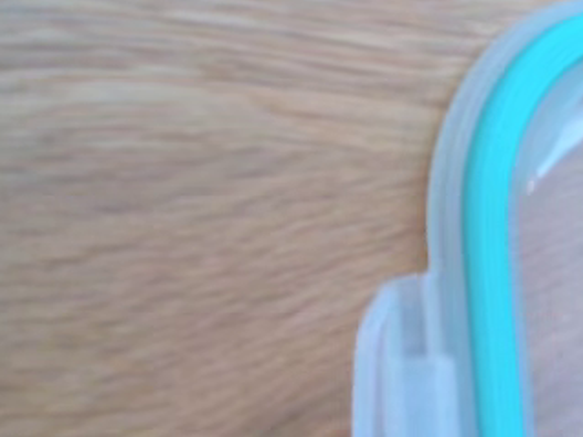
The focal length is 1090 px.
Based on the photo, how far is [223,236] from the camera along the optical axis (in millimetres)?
145

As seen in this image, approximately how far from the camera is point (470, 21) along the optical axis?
0.16 meters

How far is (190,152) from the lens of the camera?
14.4 centimetres

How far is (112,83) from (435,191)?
4.9cm

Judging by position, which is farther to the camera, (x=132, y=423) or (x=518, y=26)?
(x=518, y=26)

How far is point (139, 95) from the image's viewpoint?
0.14 metres

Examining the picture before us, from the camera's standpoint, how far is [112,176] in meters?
0.14

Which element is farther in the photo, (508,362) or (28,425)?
(508,362)

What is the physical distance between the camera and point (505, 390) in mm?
153

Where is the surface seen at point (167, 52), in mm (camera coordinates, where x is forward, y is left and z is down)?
(143, 16, -22)

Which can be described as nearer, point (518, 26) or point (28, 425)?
point (28, 425)

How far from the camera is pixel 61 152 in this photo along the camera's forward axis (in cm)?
13.7

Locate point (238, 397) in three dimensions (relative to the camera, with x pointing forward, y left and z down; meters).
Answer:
(0.145, 0.007, 0.023)

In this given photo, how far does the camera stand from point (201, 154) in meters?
0.14

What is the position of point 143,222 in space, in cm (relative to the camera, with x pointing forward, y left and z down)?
(14.1, 1.8, 0.0)

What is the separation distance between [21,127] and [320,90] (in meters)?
0.04

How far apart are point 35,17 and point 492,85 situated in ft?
0.21

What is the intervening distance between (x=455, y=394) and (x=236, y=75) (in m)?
0.05

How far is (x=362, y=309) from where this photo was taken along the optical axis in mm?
154

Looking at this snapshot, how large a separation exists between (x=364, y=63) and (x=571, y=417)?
6.4 centimetres
